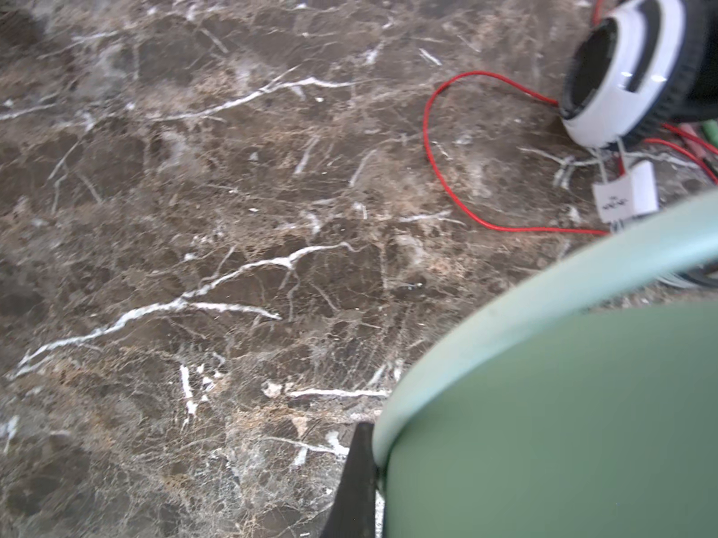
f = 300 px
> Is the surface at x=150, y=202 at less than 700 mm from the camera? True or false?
True
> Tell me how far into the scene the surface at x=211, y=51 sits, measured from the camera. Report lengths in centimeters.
32.4 cm
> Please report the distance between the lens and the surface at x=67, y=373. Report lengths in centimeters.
28.1 cm
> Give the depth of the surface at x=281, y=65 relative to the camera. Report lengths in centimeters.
31.3 cm
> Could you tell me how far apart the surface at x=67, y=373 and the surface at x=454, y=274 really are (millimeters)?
345 mm
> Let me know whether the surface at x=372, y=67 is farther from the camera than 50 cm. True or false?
False
